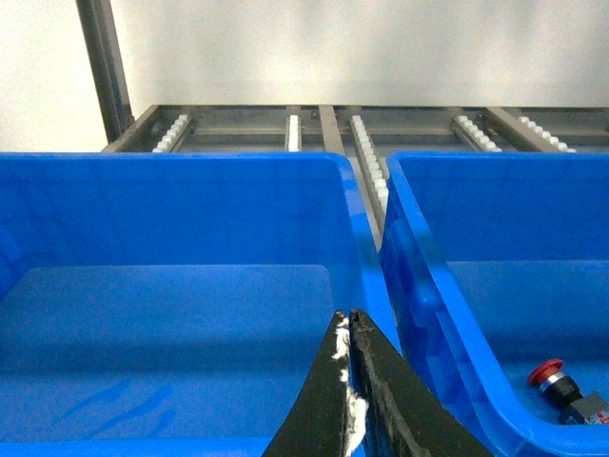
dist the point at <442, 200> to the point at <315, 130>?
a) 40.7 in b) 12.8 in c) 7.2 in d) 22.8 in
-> d)
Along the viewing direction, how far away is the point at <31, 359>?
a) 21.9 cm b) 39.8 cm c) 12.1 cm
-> b)
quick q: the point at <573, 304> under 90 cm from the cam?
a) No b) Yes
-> b)
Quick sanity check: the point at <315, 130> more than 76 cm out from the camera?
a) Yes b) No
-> a)
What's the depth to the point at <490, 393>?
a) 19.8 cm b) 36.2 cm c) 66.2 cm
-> a)
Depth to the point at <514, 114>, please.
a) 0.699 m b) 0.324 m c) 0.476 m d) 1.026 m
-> d)
